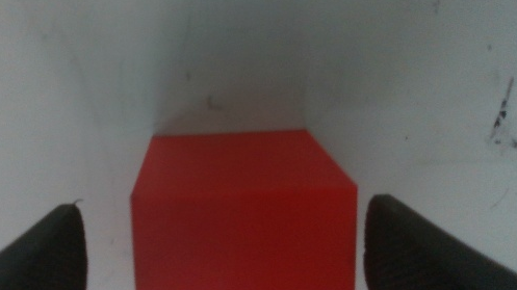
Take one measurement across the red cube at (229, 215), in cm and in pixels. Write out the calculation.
Real span ≈ 5.2 cm
Edge pixels: (132, 215), (355, 215)
Span in the image = 355 - 132 = 223 px
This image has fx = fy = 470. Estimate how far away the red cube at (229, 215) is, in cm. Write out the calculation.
Distance from the camera = focal length * real span / span in the image = 470 * 5.2 / 223 = 11.0 cm
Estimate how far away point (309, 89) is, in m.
0.146
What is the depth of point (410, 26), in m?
0.142
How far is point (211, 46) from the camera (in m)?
0.143
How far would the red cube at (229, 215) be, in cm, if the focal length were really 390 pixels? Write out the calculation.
Distance from the camera = focal length * real span / span in the image = 390 * 5.2 / 223 = 9.1 cm
